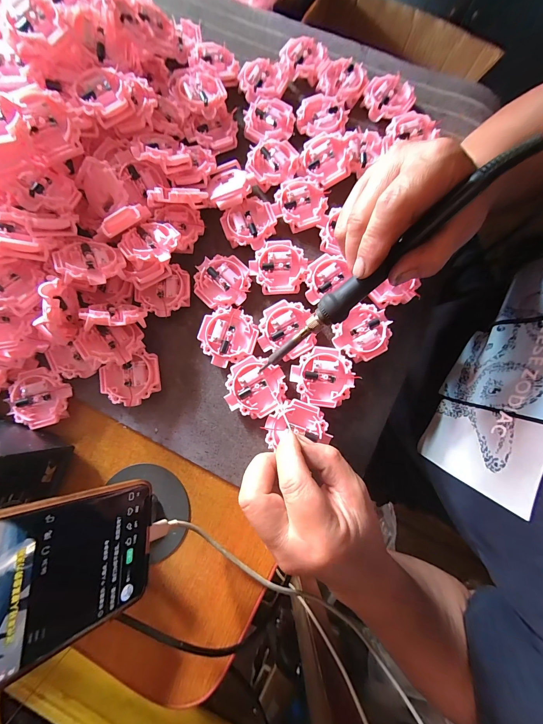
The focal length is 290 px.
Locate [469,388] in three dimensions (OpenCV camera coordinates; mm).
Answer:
(190, 25, 287)

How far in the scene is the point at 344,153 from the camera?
290 millimetres

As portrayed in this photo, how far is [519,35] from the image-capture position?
2.636 feet

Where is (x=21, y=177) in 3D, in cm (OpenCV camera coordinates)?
(-20.1, -14.8, 21.9)

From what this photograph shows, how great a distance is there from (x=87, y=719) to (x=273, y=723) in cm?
35.1

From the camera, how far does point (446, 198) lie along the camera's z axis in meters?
0.174

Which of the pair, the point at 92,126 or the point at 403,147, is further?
the point at 92,126

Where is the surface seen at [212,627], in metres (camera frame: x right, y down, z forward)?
(-0.051, 0.222, 0.238)

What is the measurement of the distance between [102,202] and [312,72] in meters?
0.275

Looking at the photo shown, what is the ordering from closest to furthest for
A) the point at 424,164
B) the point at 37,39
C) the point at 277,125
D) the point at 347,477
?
the point at 424,164 → the point at 347,477 → the point at 37,39 → the point at 277,125

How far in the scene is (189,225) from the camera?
28.0 centimetres

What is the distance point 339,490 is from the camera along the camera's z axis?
20.2 cm

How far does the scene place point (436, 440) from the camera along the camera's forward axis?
29.6 cm

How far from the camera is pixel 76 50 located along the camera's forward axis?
0.805 ft

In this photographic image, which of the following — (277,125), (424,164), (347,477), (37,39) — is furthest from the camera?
(277,125)

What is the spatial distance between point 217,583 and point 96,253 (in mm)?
303

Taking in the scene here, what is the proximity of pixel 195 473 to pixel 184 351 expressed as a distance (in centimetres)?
11.3

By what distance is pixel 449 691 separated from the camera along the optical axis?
0.234 m

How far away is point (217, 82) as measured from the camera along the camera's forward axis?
0.983ft

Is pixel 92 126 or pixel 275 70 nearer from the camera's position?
pixel 92 126

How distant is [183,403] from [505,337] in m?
0.298

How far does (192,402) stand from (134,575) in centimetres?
13.0
